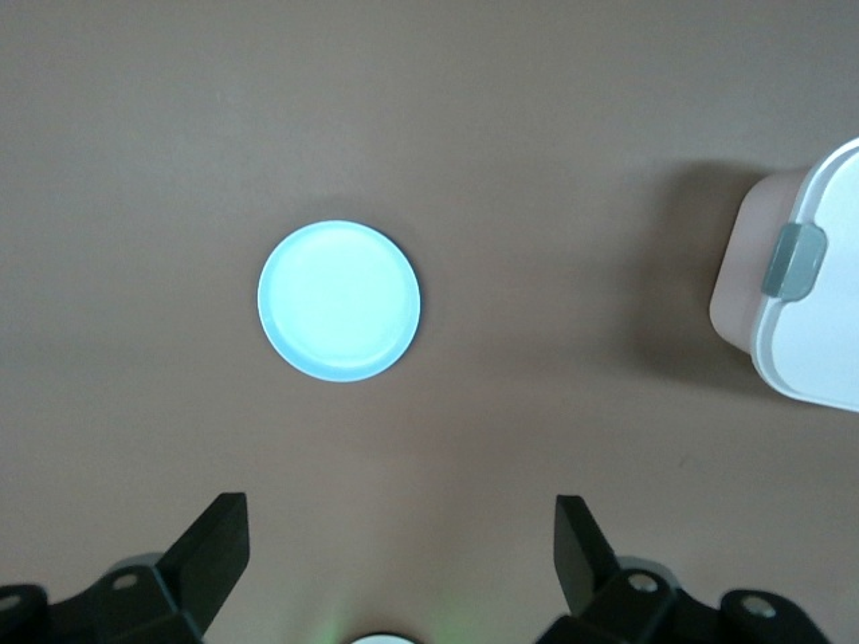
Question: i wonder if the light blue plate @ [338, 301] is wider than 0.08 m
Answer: yes

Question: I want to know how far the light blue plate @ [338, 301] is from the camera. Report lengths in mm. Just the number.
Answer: 611

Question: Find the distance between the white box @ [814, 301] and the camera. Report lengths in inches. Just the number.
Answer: 17.7

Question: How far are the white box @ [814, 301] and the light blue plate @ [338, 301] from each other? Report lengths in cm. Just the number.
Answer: 47.2

